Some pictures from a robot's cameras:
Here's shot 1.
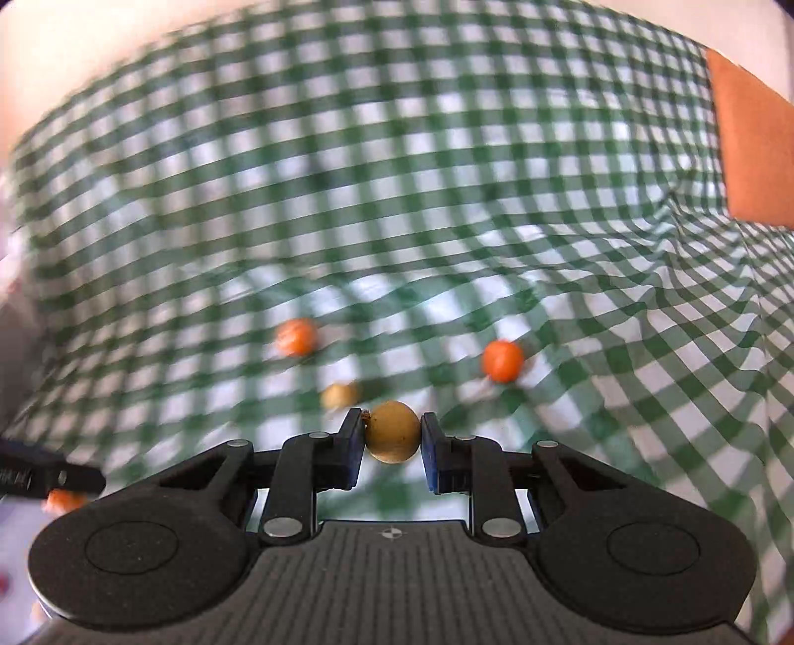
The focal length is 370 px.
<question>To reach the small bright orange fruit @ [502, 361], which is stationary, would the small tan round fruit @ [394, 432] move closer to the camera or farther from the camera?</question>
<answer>Farther</answer>
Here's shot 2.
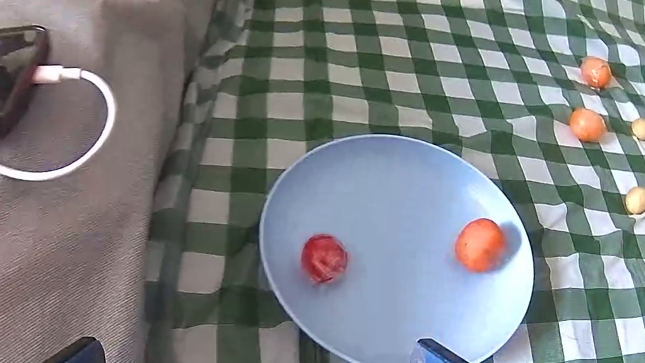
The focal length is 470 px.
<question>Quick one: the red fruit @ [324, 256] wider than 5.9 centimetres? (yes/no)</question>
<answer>No</answer>
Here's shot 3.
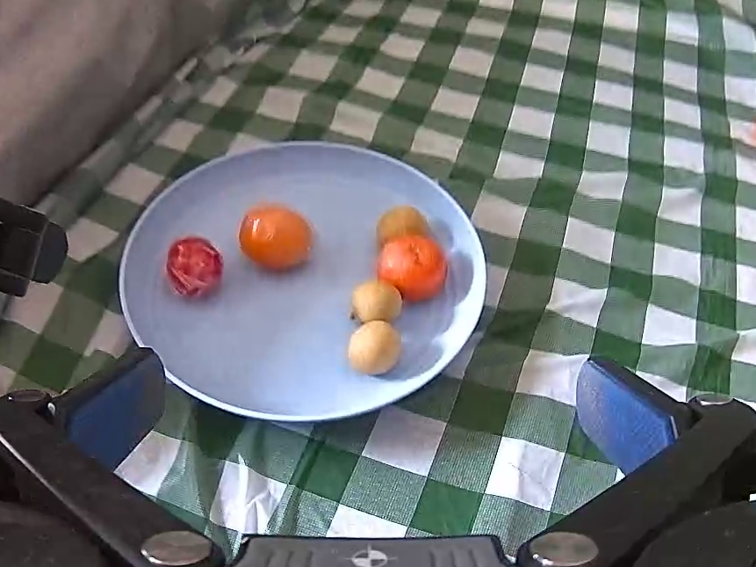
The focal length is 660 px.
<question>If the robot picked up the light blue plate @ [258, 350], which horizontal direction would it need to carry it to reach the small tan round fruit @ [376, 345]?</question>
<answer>Right</answer>
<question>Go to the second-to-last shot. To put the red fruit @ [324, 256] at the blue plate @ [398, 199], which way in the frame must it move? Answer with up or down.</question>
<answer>Up</answer>
